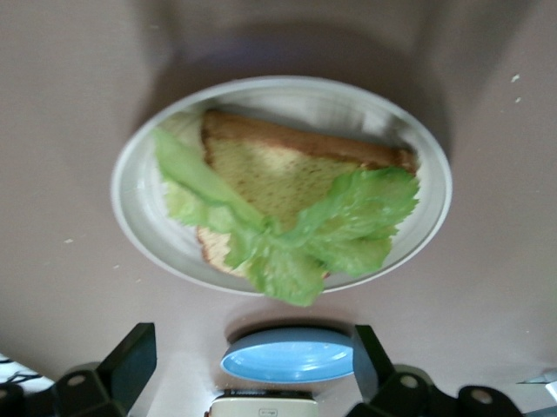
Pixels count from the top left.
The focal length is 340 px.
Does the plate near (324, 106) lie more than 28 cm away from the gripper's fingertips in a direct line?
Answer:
No
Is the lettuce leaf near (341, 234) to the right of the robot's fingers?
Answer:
Yes
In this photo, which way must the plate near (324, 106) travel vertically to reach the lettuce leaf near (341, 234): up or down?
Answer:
Down
